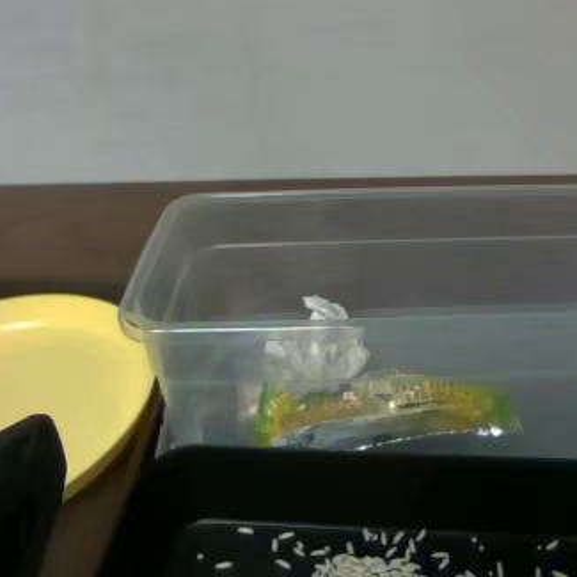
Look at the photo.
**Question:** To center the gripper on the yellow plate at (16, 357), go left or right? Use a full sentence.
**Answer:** With respect to the fingers, the yellow plate is located on the left.

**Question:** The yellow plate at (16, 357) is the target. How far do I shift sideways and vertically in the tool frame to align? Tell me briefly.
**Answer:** Move the gripper 0.205 metres left and 0.141 metres down.

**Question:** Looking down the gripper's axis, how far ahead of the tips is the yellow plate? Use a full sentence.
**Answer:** In the pointing direction, the distance still to close between the jaws and the yellow plate is 0.233 metres.

